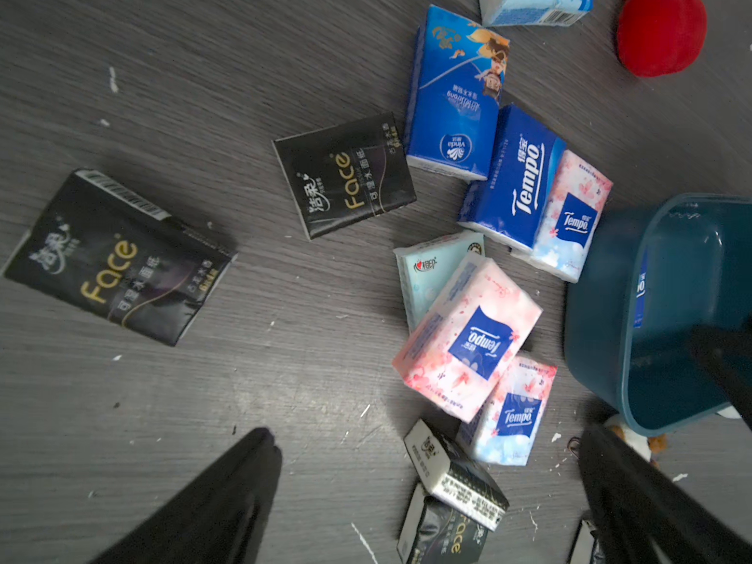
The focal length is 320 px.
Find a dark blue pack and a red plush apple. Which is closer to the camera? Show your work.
Dark blue pack: at (506, 200), depth ≈ 19.8 cm
Red plush apple: at (663, 18), depth ≈ 23.0 cm
Compare the depths: 19.8 < 23.0
Closer: dark blue pack
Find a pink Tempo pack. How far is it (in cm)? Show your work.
Location: (451, 362)
Edges: (427, 397), (509, 279)
Apparent size = √((509 - 427)² + (397 - 279)²) = 144 px
Real size ≈ 7.0 cm
Distance from the camera = focal length × real size / apparent size = 320 × 7.0 / 144 = 15.6 cm
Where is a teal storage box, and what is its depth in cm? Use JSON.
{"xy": [702, 259], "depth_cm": 33.2}
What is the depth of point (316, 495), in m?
0.203
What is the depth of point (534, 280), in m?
0.255
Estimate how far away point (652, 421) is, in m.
0.239
